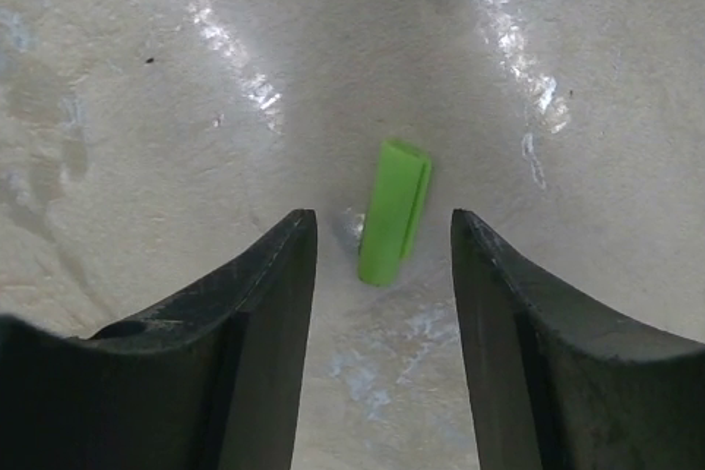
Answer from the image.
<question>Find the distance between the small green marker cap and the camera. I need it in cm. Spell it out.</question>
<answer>Sixteen centimetres.</answer>
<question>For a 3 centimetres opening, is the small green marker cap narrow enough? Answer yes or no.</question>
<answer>Yes.</answer>
